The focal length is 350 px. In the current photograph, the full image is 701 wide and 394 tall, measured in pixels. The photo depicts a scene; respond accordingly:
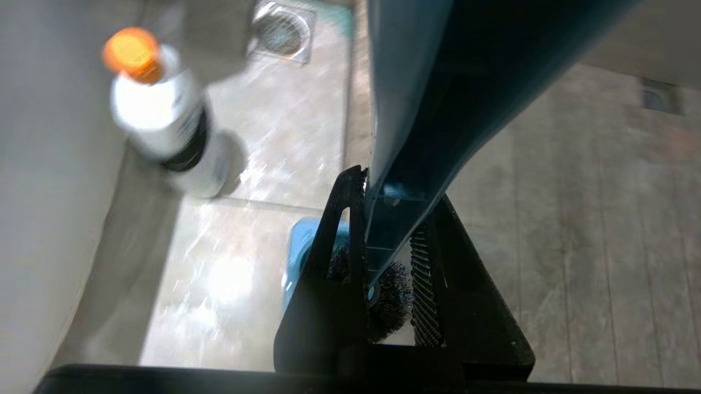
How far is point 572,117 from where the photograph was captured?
0.635 metres

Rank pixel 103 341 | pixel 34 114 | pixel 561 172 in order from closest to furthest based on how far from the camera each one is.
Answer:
pixel 34 114 < pixel 103 341 < pixel 561 172

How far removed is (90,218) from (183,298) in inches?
5.82

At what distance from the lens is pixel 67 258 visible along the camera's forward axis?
389 millimetres

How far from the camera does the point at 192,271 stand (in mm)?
464

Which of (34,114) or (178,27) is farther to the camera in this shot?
(178,27)

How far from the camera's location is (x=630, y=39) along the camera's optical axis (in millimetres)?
622

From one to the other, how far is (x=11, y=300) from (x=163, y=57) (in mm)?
276

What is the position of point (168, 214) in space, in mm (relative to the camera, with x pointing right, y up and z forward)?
(-247, -22, 470)

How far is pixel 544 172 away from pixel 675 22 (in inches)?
13.05

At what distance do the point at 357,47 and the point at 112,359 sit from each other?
1.812 feet

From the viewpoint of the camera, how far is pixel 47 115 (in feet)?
1.076

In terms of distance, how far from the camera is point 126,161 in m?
0.471

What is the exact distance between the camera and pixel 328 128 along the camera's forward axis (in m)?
0.568

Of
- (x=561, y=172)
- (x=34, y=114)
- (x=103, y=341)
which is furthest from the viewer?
(x=561, y=172)

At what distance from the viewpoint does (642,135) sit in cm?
65.4

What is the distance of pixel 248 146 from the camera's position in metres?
0.522

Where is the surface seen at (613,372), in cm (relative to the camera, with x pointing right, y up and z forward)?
(39.3, -26.2, 51.7)

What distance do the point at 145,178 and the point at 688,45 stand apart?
93.5 cm

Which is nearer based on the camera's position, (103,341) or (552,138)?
(103,341)

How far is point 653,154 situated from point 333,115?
60.2 cm

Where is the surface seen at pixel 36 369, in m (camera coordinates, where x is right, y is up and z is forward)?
(-0.341, -0.186, 0.376)

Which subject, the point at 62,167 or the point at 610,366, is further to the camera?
the point at 610,366
